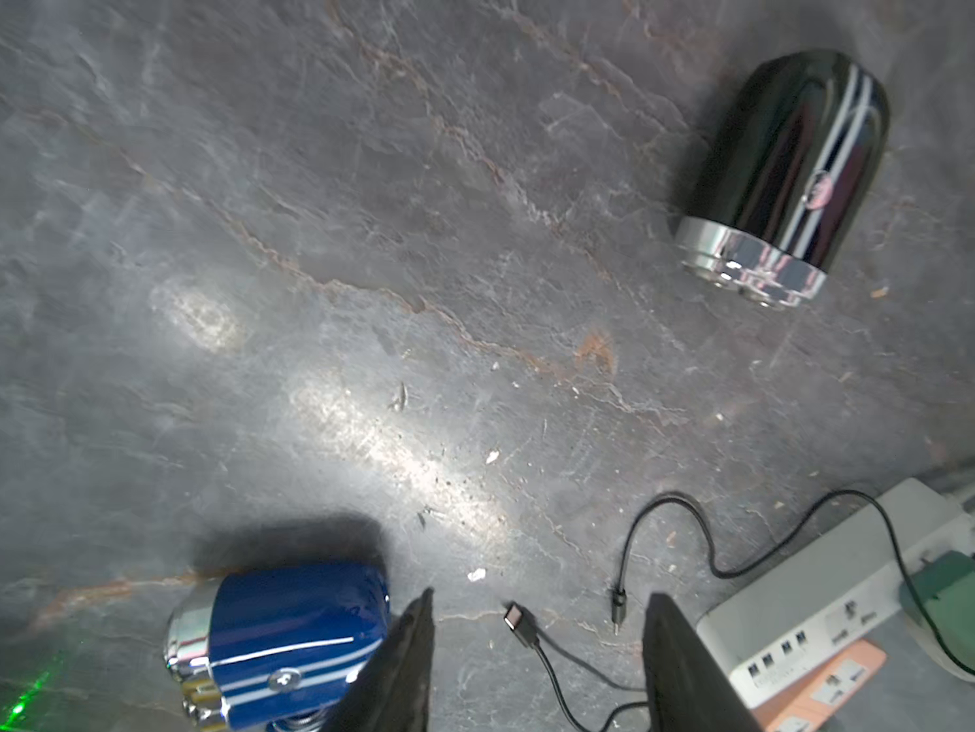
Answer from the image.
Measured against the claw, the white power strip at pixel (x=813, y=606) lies right.
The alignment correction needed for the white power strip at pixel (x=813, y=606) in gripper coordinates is 152 mm right and 122 mm down.
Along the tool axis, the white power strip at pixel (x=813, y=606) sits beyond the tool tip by 98 mm.
